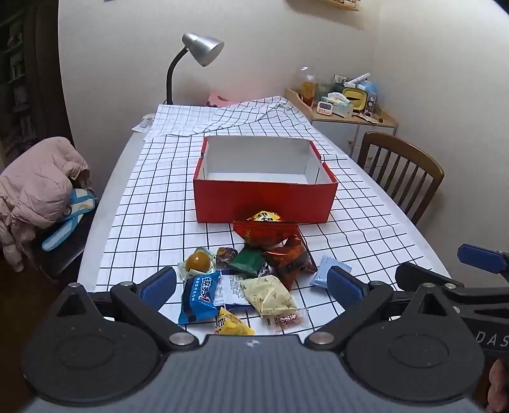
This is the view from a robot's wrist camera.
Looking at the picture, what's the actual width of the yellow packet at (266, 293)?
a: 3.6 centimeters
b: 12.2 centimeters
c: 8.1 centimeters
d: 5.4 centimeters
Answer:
d
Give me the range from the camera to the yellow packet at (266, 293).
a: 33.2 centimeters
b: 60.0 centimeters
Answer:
a
